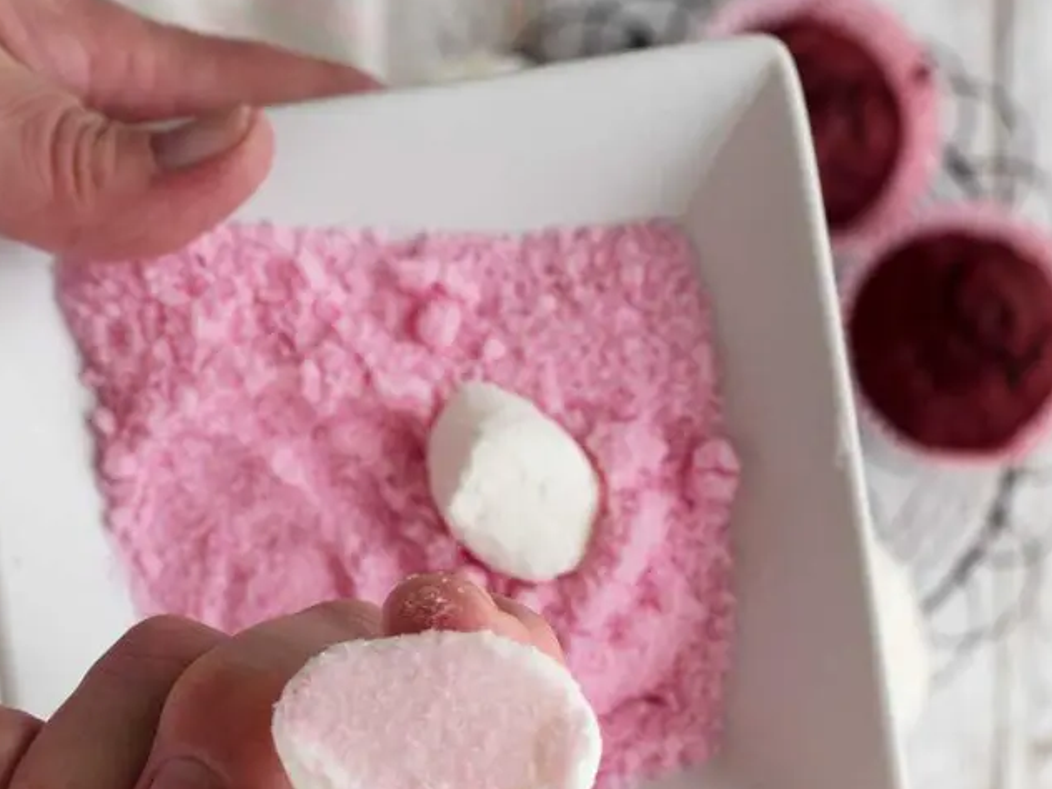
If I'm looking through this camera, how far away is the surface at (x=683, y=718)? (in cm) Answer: 40.9
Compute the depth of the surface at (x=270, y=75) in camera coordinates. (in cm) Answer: 47.2
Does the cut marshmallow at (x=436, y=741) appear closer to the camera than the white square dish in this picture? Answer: yes
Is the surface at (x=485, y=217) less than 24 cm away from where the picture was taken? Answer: no
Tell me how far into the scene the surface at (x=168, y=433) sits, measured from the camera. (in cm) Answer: 40.9
